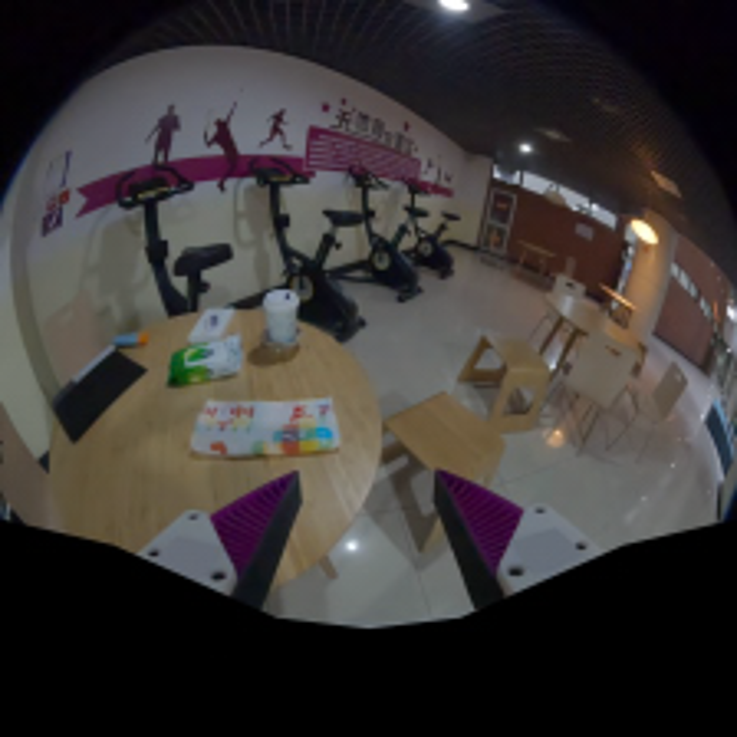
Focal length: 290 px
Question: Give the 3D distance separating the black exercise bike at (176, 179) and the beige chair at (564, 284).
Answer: Roughly 371.8 centimetres

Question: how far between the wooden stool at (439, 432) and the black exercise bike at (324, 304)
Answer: Roughly 161.3 centimetres

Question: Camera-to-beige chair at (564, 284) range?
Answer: Roughly 249.0 centimetres

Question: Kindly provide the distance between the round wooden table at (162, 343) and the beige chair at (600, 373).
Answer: Roughly 217.0 centimetres

